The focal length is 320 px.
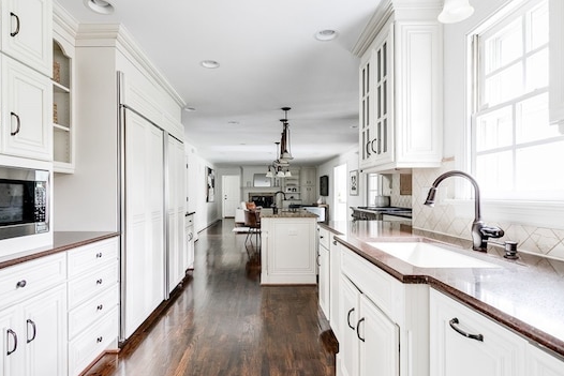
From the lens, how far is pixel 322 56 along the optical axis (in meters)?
2.93

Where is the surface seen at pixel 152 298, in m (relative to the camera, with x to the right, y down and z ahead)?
(-1.24, 1.06, 2.96)

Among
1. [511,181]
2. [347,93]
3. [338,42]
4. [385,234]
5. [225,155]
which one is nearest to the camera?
[511,181]

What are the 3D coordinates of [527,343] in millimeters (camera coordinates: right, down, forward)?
(521, 333, 710)

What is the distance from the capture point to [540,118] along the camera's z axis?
1.55m

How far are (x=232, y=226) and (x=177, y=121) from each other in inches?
273

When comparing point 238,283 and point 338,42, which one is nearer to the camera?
point 338,42

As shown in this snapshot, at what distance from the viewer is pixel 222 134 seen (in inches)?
258

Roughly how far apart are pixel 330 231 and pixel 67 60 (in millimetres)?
2387

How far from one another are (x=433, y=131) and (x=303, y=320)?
1940 millimetres

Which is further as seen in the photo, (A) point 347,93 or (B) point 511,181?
(A) point 347,93

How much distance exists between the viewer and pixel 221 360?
220 centimetres

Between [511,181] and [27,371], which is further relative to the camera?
[511,181]

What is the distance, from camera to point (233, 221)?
12.6 m

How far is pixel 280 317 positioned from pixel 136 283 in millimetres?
1337

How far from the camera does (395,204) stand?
4685mm

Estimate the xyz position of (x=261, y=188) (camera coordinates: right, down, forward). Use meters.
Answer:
(-0.92, 0.01, 13.50)

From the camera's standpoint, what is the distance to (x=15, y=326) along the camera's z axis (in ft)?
4.46

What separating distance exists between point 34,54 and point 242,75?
6.55ft

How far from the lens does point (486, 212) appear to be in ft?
5.82

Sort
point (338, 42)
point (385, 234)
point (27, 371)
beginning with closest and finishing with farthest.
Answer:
point (27, 371)
point (385, 234)
point (338, 42)

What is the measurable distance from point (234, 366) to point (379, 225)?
1596 millimetres

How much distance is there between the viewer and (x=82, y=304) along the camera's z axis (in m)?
1.89
